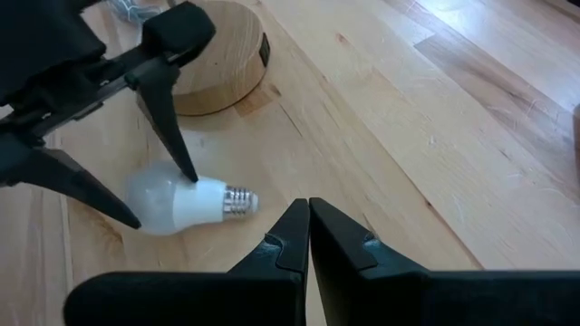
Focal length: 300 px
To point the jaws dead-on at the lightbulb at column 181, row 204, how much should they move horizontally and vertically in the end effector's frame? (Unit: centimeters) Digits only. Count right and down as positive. (-9, 5)
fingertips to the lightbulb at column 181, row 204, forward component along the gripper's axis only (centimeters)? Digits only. 9
